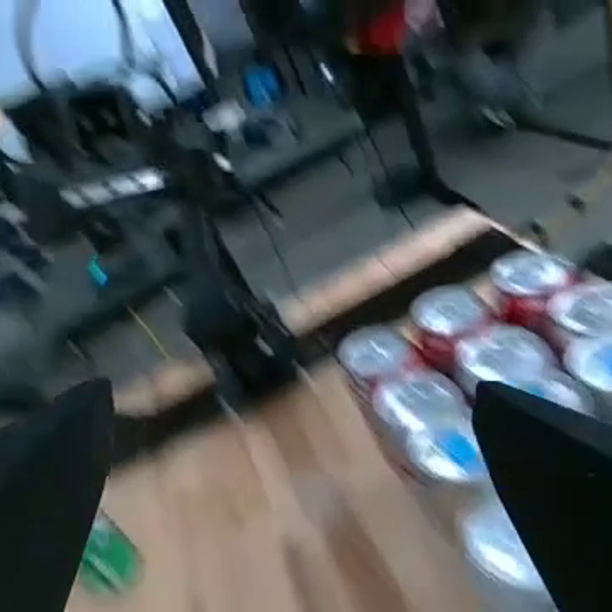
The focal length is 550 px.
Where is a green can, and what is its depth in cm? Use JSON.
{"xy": [111, 568], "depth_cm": 56.4}
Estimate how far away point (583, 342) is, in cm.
34.4
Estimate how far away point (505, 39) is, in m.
2.783
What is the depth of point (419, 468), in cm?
33.0
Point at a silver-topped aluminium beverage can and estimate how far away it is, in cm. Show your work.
Location: (504, 356)
Edge pixels: (456, 369), (544, 342)
Size in the image = √((544 - 456)² + (369 - 342)²) = 92 px
True size ≈ 6.0 cm
Distance from the camera = focal length · true size / size in the image = 550 · 6.0 / 92 = 35.9 cm
